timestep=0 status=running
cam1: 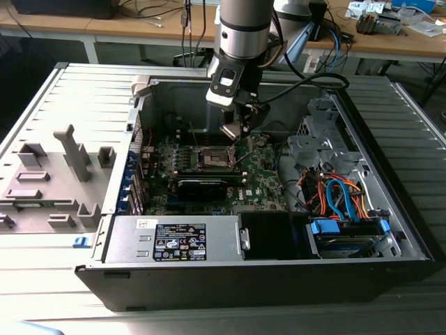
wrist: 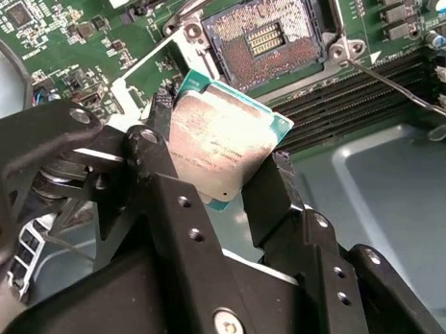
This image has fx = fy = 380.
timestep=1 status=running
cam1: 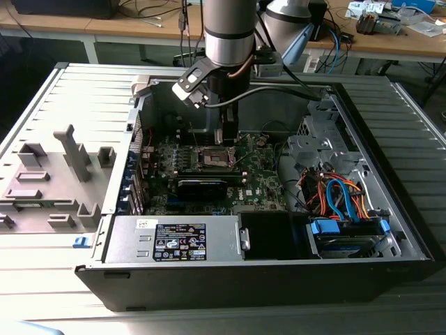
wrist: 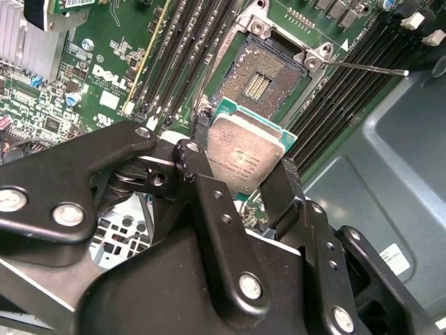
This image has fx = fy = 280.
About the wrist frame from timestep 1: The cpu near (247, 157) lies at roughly 14 cm from the camera.
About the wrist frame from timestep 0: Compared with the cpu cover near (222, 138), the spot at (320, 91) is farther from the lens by 10 cm.
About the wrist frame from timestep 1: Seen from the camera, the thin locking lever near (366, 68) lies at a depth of 15 cm.
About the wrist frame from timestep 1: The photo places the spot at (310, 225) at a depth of 10 cm.
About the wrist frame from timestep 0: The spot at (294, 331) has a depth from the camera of 8 cm.
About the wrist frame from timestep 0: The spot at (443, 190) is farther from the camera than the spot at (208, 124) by 7 cm.
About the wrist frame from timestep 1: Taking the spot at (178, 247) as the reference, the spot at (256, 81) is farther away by 13 cm.
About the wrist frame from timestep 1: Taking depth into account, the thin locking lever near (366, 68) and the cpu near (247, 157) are 8 cm apart.
